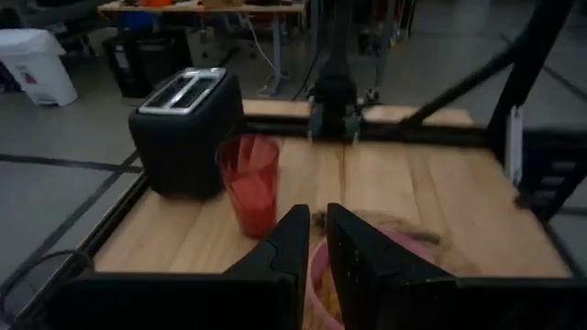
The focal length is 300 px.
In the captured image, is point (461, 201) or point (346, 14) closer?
point (461, 201)

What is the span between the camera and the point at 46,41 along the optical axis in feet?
7.659

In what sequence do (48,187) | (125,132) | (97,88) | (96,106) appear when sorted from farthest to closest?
(97,88)
(96,106)
(125,132)
(48,187)

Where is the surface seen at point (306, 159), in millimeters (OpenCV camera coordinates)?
(25, -19, 659)

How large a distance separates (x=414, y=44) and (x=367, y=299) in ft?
14.262

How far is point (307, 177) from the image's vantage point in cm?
60.8

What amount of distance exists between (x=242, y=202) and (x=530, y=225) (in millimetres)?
486

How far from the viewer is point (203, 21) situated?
3158 millimetres

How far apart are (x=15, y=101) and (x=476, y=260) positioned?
3682mm

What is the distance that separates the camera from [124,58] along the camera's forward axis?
2523mm

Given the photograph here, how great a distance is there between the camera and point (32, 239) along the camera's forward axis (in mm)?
1493

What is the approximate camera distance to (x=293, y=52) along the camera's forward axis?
3.606m

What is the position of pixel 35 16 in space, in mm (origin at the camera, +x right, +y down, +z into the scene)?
(-2219, -1287, 2514)

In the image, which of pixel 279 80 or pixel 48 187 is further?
pixel 279 80

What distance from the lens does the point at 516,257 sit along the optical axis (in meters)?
0.454

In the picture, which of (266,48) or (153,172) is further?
(266,48)

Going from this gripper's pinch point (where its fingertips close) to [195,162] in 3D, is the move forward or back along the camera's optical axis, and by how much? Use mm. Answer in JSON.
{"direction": "forward", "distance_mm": 385}

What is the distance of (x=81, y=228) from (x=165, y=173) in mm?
1404

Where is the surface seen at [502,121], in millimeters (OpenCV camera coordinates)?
(446, -100, 635)

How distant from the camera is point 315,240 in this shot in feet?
1.562

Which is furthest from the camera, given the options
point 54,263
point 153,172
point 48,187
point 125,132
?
point 125,132

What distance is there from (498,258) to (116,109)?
2884 mm

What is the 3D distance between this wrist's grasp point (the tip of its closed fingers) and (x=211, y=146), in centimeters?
41.9

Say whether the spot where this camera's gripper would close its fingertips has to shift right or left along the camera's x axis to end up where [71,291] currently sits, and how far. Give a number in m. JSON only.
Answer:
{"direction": "left", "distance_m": 0.036}

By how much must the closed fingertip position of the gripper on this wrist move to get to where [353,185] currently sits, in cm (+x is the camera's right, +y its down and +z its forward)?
(10.5, 1.7, 47.8)

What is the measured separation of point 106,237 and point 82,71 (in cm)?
361.0

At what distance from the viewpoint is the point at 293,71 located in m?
3.120
